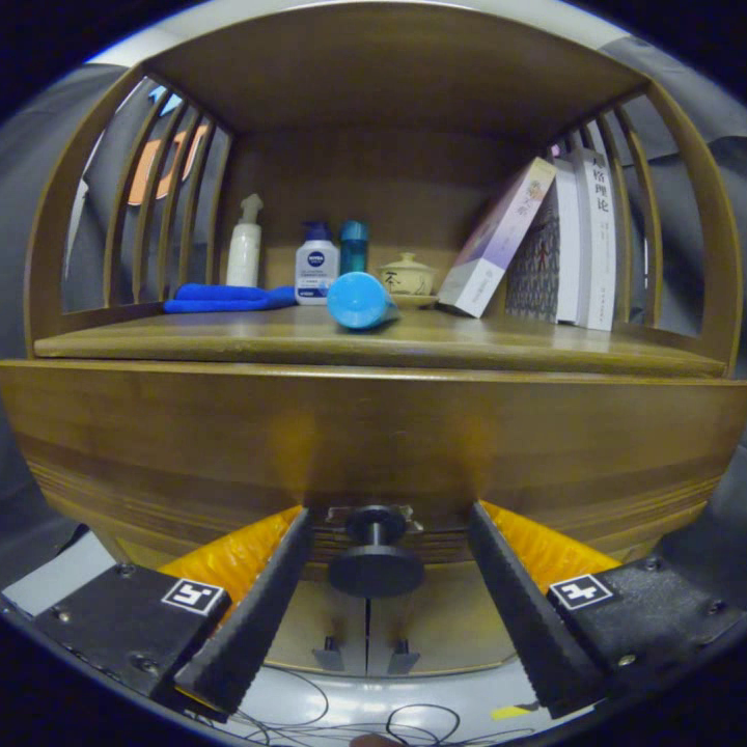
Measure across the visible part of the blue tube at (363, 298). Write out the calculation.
Real size ≈ 3.2 cm
Endpoints: (329, 312), (386, 290)
Size in the image = √((386 - 329)² + (312 - 290)²) = 61 px
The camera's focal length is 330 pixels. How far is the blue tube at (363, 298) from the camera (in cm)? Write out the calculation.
Depth = focal length · real size / size in the image = 330 · 3.2 / 61 = 17.3 cm
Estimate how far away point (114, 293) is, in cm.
23.6
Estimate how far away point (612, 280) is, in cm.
30.0
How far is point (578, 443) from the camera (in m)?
0.137
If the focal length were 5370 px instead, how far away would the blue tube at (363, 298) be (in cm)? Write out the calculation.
Depth = focal length · real size / size in the image = 5370 · 3.2 / 61 = 281.7 cm
